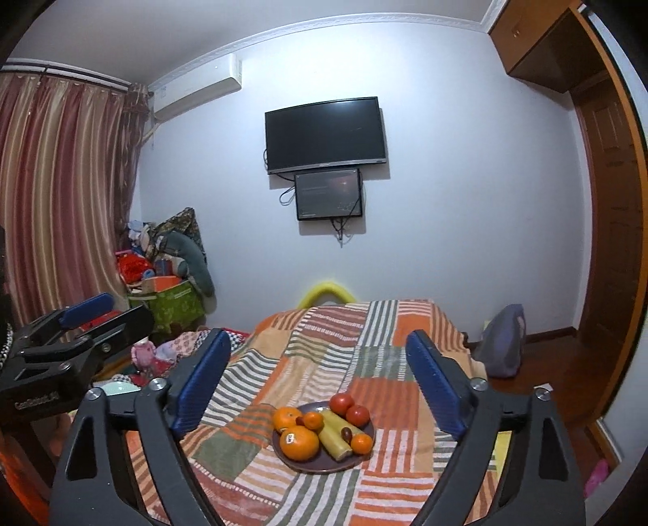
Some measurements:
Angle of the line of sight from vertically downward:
78°
